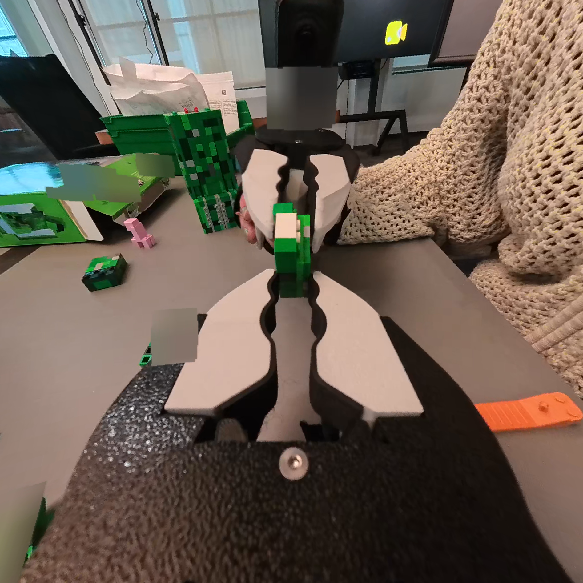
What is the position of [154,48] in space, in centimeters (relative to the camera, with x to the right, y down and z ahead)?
(-174.4, -311.5, 318.7)

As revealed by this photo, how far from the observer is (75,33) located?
294.7cm

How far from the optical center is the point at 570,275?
16.8 centimetres

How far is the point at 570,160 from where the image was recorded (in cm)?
15.6

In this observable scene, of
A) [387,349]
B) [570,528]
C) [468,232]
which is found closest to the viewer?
[387,349]

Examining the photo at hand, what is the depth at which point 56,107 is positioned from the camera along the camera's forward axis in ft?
3.535

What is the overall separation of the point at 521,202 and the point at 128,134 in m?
0.740

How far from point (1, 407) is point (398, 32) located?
3.159 meters

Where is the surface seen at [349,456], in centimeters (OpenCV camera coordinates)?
(1.2, 3.4, 5.1)

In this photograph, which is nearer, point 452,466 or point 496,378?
point 452,466

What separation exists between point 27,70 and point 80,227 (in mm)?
1283

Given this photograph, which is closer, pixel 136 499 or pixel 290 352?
pixel 136 499

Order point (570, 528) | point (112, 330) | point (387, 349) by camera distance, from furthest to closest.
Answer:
1. point (112, 330)
2. point (570, 528)
3. point (387, 349)

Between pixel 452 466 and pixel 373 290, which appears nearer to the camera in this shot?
pixel 452 466

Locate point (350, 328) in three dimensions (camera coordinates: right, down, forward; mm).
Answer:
(21, 13, 89)

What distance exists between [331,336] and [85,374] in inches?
8.61

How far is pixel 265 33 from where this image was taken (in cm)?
208.2

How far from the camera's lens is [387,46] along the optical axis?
2138 millimetres

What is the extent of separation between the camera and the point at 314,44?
17.2 centimetres

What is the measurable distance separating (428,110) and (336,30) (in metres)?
4.104

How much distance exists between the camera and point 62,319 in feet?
0.830

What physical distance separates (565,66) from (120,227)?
0.527 meters

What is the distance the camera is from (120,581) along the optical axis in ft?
0.120
